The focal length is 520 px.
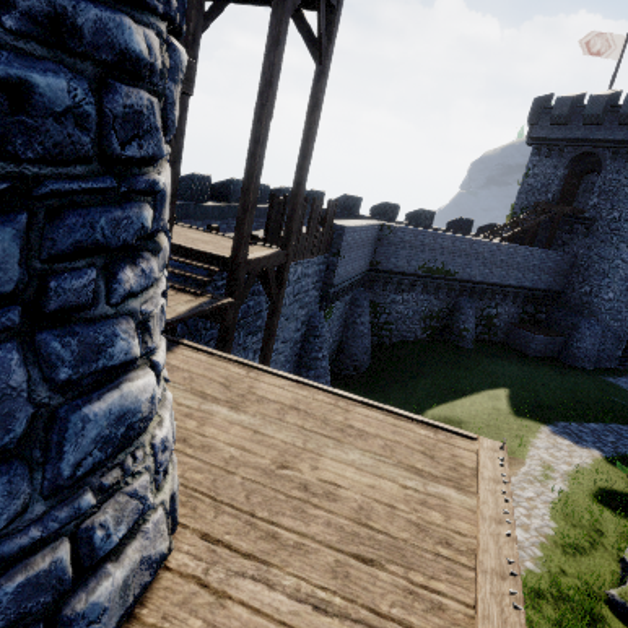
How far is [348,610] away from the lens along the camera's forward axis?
314cm

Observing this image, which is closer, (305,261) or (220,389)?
(220,389)

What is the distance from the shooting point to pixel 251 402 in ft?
18.7

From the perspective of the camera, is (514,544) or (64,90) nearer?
(64,90)

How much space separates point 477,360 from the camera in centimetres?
3255

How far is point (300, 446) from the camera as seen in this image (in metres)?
5.03

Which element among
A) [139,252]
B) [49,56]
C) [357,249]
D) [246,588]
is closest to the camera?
[49,56]

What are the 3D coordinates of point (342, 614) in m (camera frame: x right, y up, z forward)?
(0.16, -1.84, 3.10)

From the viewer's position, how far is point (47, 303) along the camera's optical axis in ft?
7.43

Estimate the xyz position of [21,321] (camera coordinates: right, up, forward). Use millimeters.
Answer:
(-1313, -36, 2216)

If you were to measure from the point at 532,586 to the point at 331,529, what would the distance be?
1065cm

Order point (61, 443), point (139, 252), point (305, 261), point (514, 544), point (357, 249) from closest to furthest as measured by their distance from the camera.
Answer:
point (61, 443), point (139, 252), point (514, 544), point (305, 261), point (357, 249)

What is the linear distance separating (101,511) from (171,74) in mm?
2322

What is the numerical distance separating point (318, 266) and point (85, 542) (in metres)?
19.3

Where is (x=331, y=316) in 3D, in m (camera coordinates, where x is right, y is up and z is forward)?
(0.73, -0.20, 26.44)

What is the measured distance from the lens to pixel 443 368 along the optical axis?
99.5 ft

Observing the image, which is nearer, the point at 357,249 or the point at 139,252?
the point at 139,252

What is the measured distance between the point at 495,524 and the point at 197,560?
8.38ft

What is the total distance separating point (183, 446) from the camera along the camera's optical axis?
4.50 meters

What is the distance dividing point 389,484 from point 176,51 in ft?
12.4

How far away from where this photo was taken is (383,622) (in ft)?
10.3

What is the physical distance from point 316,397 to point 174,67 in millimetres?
4275

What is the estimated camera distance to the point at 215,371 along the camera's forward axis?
6336mm
